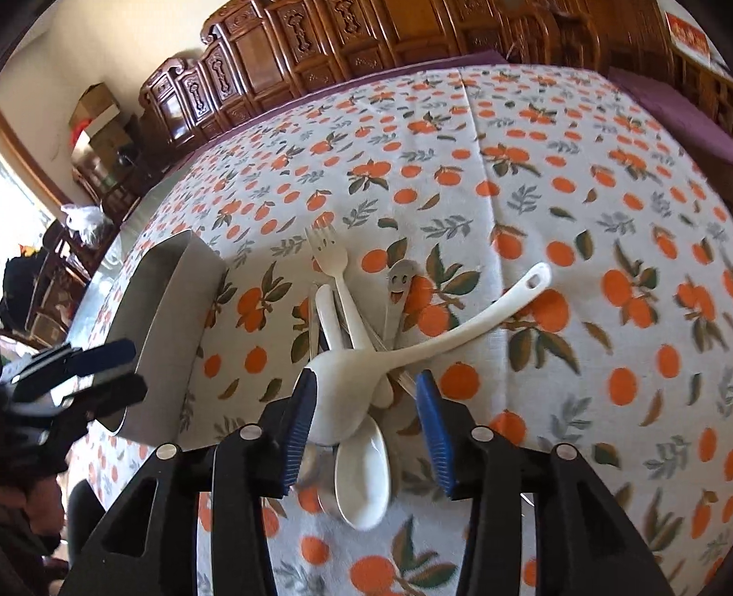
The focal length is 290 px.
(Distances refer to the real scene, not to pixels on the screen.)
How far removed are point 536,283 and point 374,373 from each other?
10.7 cm

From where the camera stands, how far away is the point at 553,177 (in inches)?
7.73

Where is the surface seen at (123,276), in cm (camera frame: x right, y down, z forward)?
(-49.8, -4.8, 44.2)

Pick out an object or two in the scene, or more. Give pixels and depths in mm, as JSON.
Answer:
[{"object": "tray", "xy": [170, 309], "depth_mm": 208}, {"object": "smiley handle", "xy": [400, 277], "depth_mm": 194}]

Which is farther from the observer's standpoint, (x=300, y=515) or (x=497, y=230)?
(x=497, y=230)

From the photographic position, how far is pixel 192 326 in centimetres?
23.1

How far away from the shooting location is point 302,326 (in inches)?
8.00

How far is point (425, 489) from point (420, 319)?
9.8cm

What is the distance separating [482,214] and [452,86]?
32.2cm

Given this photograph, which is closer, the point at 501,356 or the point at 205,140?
the point at 501,356

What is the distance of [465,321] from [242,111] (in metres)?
1.56

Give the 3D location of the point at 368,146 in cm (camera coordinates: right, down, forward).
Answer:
(0.3, -18.1, 31.3)

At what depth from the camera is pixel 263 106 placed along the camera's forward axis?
113.2 cm

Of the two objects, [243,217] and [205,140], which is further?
[205,140]

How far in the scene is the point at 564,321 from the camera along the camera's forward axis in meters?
0.14

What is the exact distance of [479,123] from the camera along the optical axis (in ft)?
0.90

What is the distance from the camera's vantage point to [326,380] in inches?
5.76

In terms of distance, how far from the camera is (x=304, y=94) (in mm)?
1058
